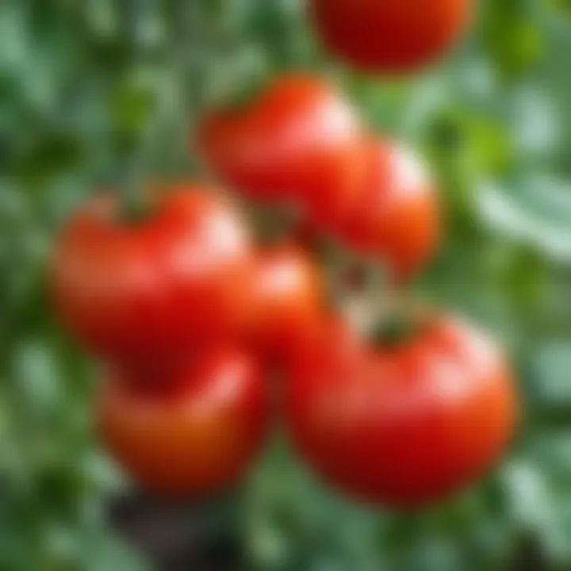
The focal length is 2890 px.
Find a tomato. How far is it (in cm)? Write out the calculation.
Position in the image: (402, 412)
Edges: (288, 425), (516, 400)
Span in the image = sqrt((516 - 288)**2 + (425 - 400)**2) = 229 px
Physical span ~ 7.3 cm
Distance = focal length * physical span / span in the image = 2890 * 7.3 / 229 = 92.1 cm
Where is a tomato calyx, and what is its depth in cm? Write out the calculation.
Position in the image: (398, 327)
Edges: (370, 340), (427, 314)
Span in the image = sqrt((427 - 370)**2 + (340 - 314)**2) = 63 px
Physical span ~ 2.0 cm
Distance = focal length * physical span / span in the image = 2890 * 2.0 / 63 = 91.7 cm
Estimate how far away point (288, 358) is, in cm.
92.8
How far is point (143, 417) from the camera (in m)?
0.953
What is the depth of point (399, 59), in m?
0.949
